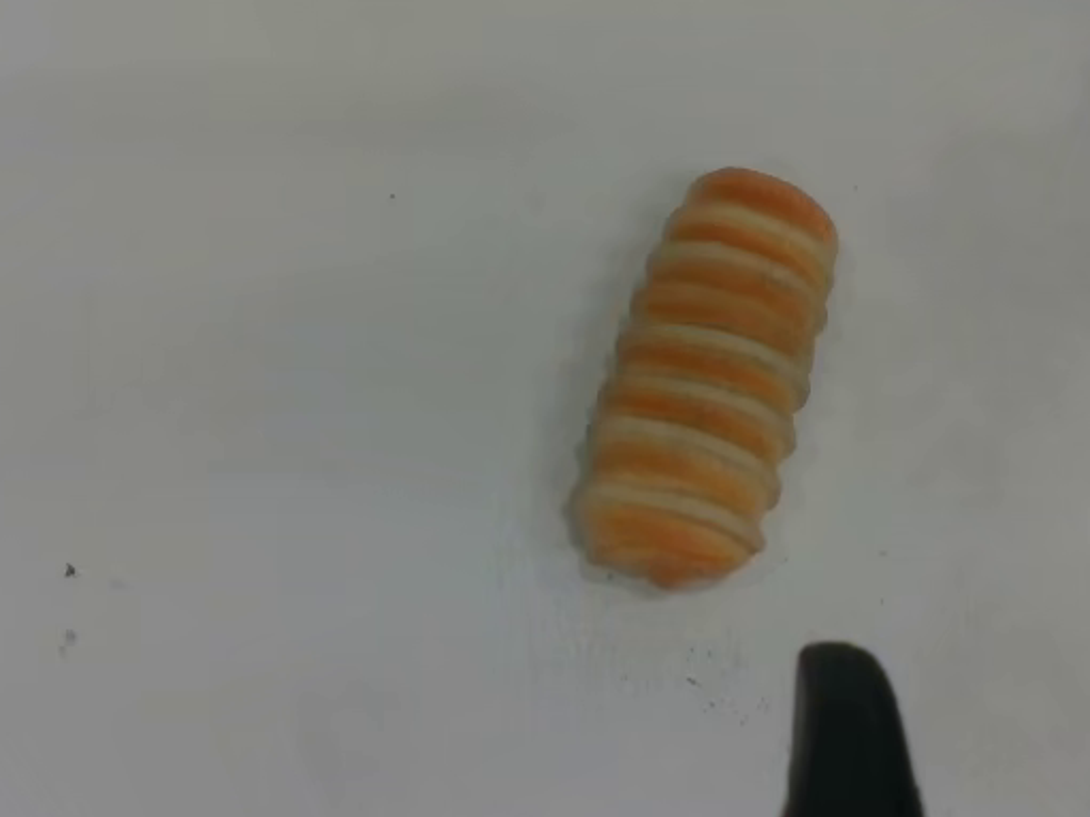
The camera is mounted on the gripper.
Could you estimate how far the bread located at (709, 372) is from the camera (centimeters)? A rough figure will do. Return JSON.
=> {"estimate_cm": 41}
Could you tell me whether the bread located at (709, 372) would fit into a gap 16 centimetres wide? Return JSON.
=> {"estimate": true}
